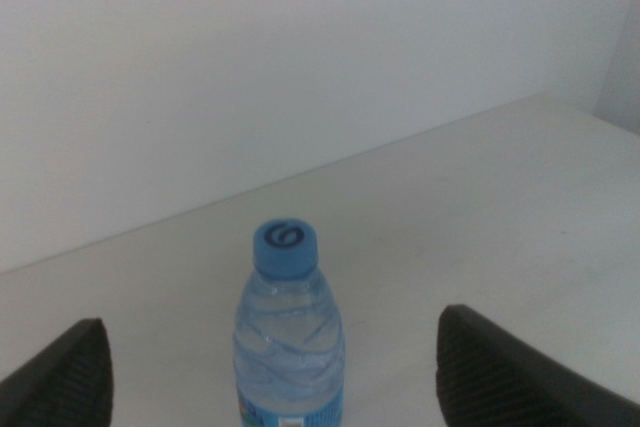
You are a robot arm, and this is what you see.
Is 83 mm more than the distance from the fingertips to the bottle?
no

